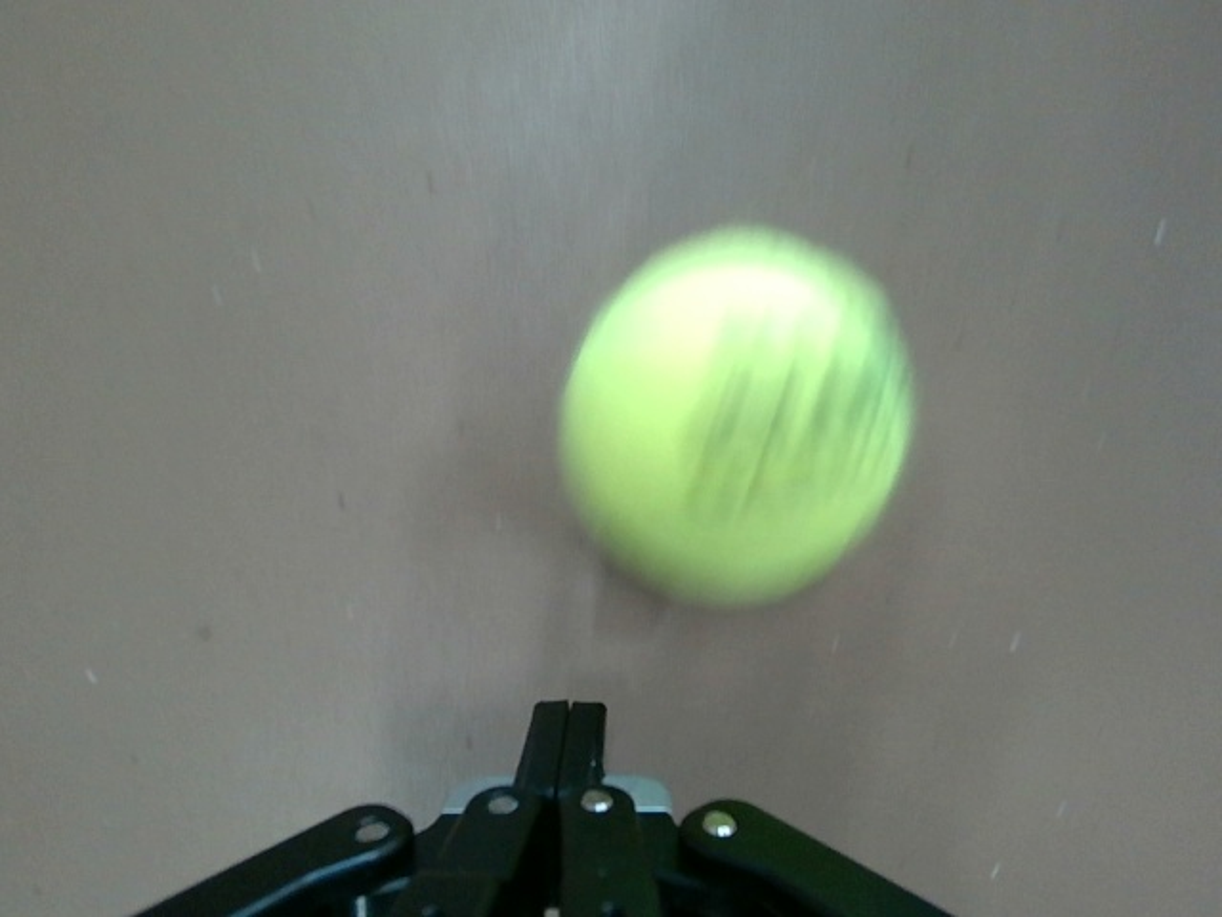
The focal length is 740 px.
### What's the camera's distance to the tennis ball? Answer in a sentence.
The tennis ball sits 174 mm from the camera.

### Measure the width of the tennis ball from the image. Answer in a sentence.
The width across the tennis ball works out to 86 mm.

